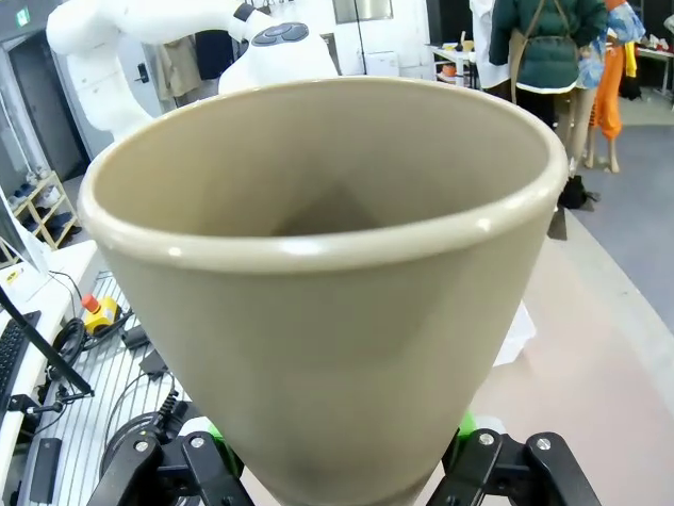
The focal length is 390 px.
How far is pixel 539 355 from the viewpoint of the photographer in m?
0.455

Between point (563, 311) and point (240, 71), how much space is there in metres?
0.551

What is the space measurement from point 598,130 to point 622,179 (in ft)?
2.546

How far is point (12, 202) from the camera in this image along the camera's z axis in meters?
2.129

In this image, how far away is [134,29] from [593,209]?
2.436 meters

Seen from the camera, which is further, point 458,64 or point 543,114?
point 458,64

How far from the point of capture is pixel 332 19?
10.819ft

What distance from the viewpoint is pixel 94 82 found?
1.893ft

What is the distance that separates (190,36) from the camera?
120.79 inches

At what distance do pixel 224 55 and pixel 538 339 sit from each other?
367.3cm

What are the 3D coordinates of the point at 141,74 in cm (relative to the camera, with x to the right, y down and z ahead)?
(-179.4, -165.9, 298.5)

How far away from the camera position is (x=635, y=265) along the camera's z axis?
1.608 meters

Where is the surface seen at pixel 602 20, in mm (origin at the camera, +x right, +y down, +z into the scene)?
(1248, -1122, 1284)

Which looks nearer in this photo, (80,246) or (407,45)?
(80,246)

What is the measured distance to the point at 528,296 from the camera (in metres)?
0.535

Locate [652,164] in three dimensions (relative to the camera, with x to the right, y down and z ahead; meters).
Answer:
(2.550, -0.753, 2.340)

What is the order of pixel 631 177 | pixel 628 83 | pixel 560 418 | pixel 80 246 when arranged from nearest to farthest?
1. pixel 560 418
2. pixel 80 246
3. pixel 631 177
4. pixel 628 83

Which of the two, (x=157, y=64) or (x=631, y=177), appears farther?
(x=157, y=64)

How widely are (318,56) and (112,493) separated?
1.381 feet

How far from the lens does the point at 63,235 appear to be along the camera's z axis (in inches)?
102.77

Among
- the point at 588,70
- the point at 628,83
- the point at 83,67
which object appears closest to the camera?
the point at 83,67

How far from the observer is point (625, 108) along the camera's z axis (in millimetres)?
3273

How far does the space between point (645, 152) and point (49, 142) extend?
6.212 m
